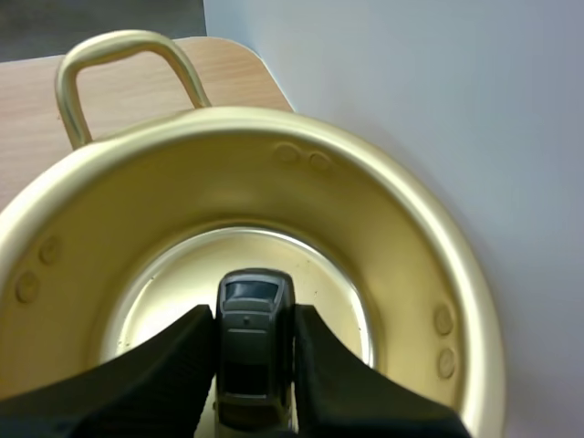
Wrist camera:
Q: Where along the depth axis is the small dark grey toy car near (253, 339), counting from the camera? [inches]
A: 4.1 inches.
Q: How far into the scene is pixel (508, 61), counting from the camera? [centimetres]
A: 10.6 centimetres.
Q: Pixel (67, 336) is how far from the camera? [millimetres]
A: 137 millimetres.
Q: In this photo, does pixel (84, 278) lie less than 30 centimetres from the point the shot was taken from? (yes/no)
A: Yes.
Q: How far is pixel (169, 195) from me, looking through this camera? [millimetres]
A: 165 millimetres.
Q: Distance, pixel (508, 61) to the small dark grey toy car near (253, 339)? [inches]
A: 4.5 inches.
